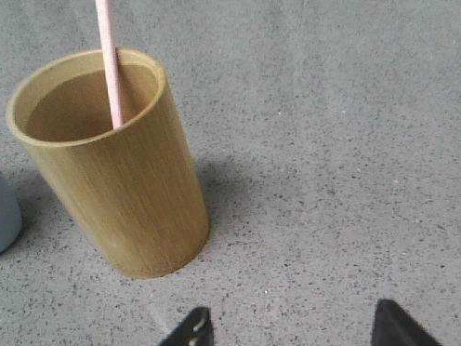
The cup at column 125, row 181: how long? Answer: approximately 14.6 centimeters
